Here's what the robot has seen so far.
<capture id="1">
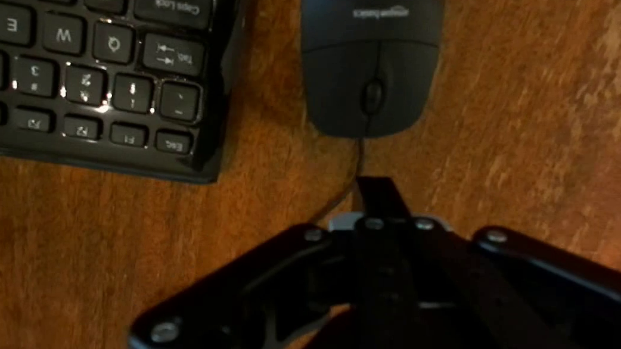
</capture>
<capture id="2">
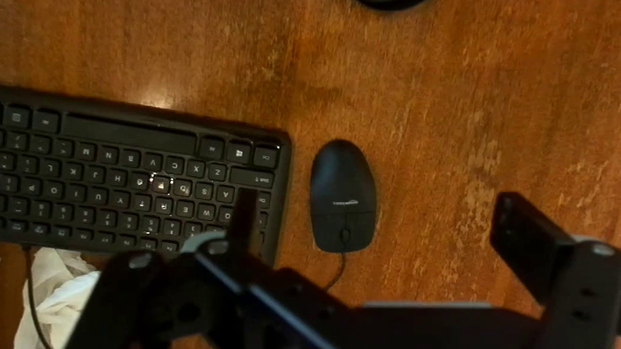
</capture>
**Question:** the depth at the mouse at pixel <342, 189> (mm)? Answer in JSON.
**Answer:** {"value_mm": 393}

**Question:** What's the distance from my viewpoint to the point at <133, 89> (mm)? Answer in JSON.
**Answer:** {"value_mm": 374}

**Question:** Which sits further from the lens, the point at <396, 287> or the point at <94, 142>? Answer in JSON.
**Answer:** {"value": "point at <396, 287>"}

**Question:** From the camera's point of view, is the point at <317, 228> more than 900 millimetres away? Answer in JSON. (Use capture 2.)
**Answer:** {"value": false}

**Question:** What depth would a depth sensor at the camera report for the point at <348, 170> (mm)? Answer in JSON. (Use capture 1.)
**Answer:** {"value_mm": 229}

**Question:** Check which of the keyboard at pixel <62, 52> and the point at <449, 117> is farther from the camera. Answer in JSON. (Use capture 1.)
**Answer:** {"value": "point at <449, 117>"}

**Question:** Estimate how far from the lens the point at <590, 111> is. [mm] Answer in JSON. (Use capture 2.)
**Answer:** {"value_mm": 419}

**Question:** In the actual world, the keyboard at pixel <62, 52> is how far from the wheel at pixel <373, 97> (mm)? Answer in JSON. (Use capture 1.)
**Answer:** {"value_mm": 129}

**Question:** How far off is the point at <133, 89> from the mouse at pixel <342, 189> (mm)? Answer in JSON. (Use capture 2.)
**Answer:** {"value_mm": 205}

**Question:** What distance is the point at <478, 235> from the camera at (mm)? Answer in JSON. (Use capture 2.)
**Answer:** {"value_mm": 444}

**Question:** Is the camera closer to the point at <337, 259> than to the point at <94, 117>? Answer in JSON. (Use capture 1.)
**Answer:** {"value": true}

